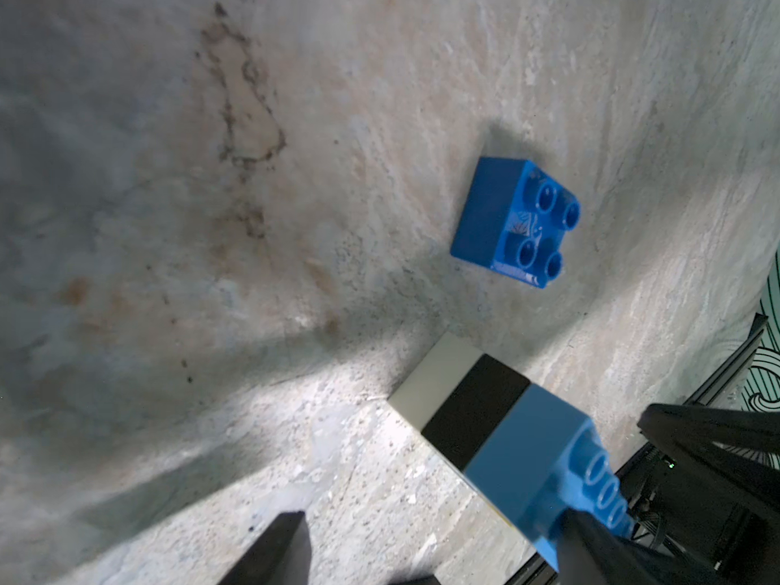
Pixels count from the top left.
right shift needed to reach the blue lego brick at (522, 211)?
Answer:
Yes
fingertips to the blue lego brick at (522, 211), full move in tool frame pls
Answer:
Right by 2.8 cm, up by 6.1 cm, forward by 5.5 cm
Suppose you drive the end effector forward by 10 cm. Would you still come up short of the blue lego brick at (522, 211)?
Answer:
No
